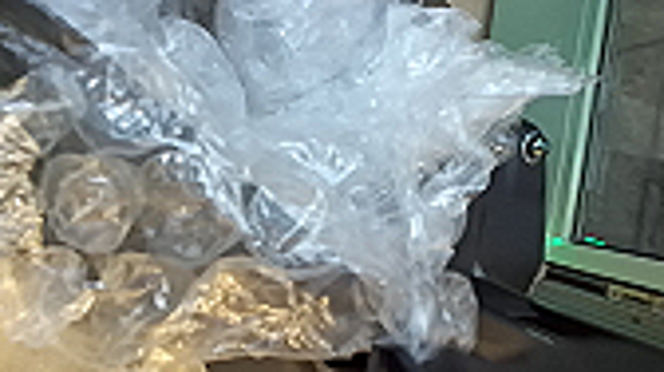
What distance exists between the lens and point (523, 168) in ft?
1.976

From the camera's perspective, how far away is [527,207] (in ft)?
2.009

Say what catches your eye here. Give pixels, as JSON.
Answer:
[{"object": "trash bag", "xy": [333, 164]}]

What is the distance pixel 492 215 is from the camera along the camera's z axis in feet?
1.892

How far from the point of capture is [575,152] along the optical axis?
75.8cm

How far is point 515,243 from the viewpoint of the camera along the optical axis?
0.605m

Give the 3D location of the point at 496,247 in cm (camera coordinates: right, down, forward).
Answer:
(26.7, 10.0, 58.3)

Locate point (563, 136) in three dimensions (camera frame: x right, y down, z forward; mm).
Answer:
(485, -104, 751)

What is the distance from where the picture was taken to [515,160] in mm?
593

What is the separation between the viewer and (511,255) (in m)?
0.602

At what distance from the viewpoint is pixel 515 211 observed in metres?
0.600
